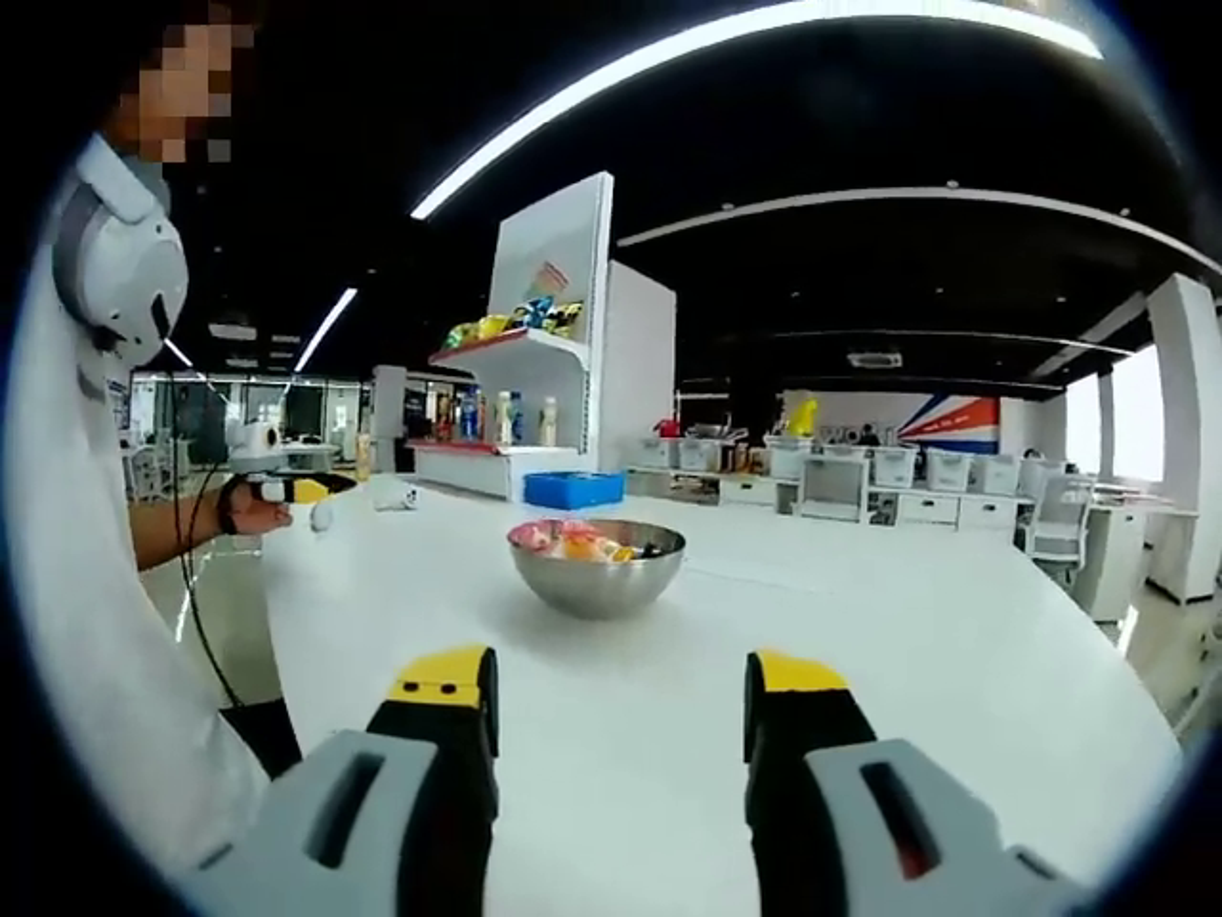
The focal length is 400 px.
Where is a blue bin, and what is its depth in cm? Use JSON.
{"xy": [573, 490], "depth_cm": 111.5}
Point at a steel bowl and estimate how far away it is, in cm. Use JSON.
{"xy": [596, 568], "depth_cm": 35.5}
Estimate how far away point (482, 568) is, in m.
0.57
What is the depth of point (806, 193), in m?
2.21
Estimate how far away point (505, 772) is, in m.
0.18
